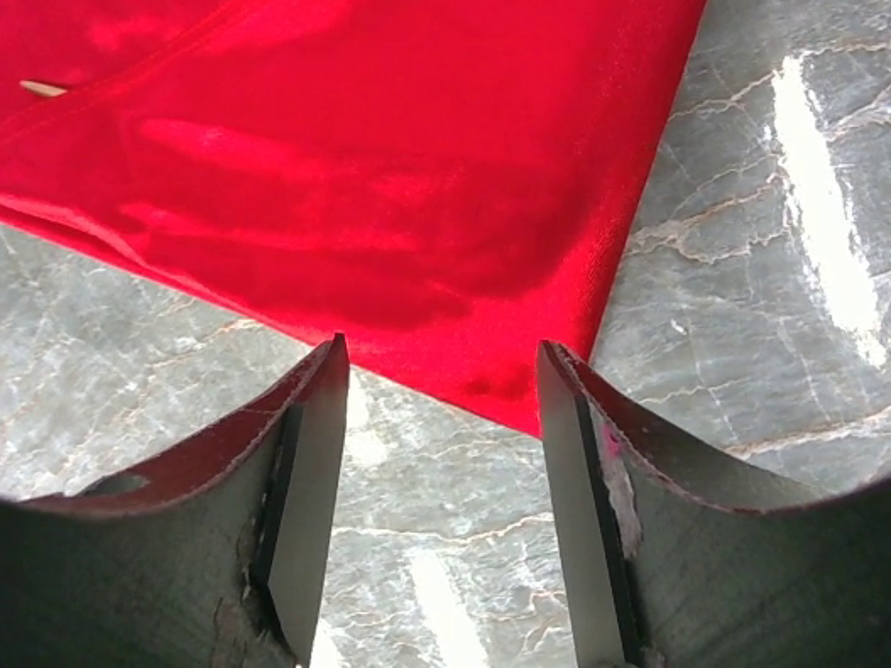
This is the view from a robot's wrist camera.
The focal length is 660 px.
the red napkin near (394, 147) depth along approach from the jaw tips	76 mm
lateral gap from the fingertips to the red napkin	Left by 14 mm
